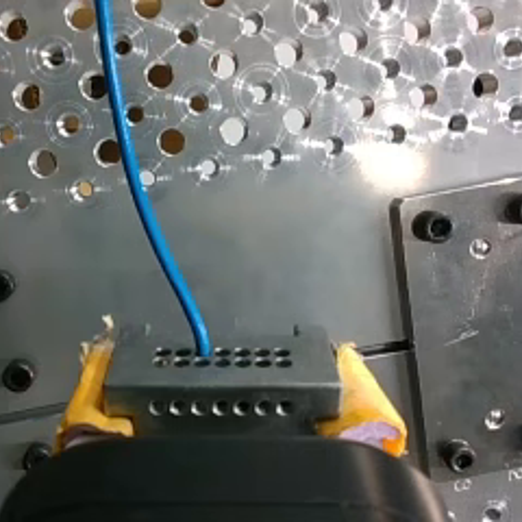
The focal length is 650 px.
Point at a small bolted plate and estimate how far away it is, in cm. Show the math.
Location: (479, 277)
Edges: (469, 187), (505, 467)
Apparent size = √((505 - 469)² + (467 - 187)²) = 282 px
True size ≈ 9.9 cm
Depth = focal length · true size / apparent size = 650 · 9.9 / 282 = 22.8 cm
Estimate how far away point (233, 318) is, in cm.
21.7
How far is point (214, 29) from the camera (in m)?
0.198
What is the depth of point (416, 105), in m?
0.207
